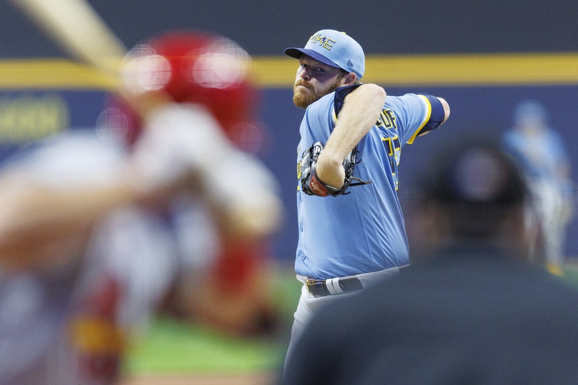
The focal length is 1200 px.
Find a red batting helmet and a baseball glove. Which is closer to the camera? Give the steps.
Red batting helmet: pixel (194, 79), depth ≈ 212.9 cm
Baseball glove: pixel (317, 183), depth ≈ 357.6 cm
Comparison: 212.9 < 357.6
Closer to the camera: red batting helmet
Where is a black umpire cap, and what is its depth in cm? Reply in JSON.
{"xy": [474, 186], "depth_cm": 226.4}
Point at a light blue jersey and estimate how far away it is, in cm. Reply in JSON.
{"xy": [365, 206], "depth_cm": 372.0}
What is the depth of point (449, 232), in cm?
229.0
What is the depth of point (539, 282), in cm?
224.9
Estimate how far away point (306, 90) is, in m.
3.97
